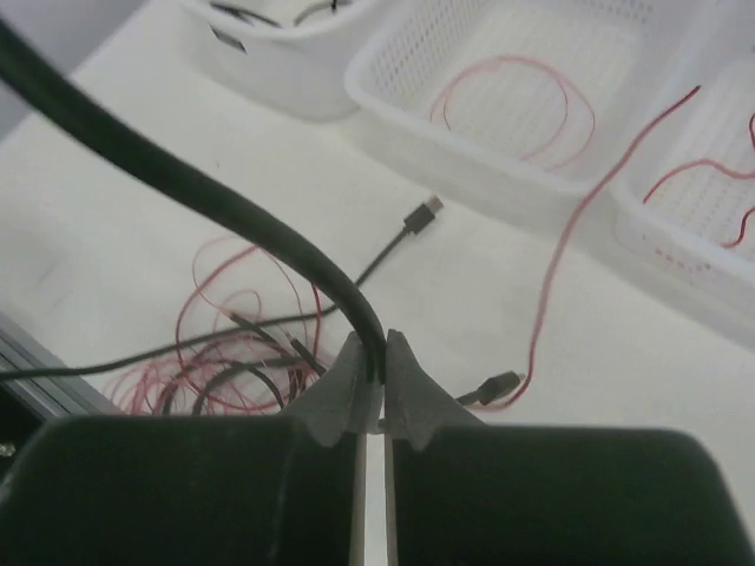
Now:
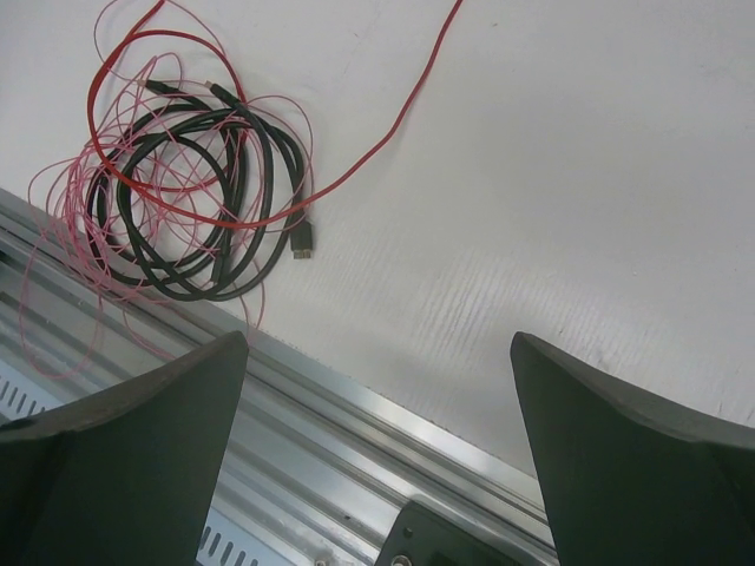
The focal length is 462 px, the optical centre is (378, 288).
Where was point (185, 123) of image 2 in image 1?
[264, 361]
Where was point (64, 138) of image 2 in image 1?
[144, 340]
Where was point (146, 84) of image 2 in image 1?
[232, 316]
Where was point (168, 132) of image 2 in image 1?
[247, 366]
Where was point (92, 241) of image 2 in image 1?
hidden
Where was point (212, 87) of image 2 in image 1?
[293, 341]
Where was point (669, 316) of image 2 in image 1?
out of view
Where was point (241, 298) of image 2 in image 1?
hidden
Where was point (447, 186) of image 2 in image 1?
hidden
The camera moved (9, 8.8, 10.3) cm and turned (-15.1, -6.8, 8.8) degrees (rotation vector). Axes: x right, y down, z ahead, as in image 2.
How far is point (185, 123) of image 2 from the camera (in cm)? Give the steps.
Same point in image 1: (264, 361)
Lens distortion: small
With the camera's turn undone = (264, 361) rotated by (15.1, 6.8, -8.8) degrees = (325, 250)
Disparity in x = 325 - 185 = 140 px
Pixels from centre = 325 - 378 = -53 px
Depth = (focal length × move right - pixels from centre × move ahead) / disparity = (462 × 9 - (-53) × 10.3) / 140 = (4158 - (-545.9)) / 140 = 4703.9 / 140 = 33.6 cm
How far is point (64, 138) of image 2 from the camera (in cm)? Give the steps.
Same point in image 1: (144, 340)
Lens distortion: small
With the camera's turn undone = (144, 340) rotated by (15.1, 6.8, -8.8) degrees = (211, 248)
Disparity in x = 211 - 64 = 147 px
Pixels from centre = 211 - 378 = -167 px
Depth = (focal length × move right - pixels from centre × move ahead) / disparity = (462 × 9 - (-167) × 10.3) / 147 = (4158 - (-1720.1)) / 147 = 5878.1 / 147 = 40.0 cm
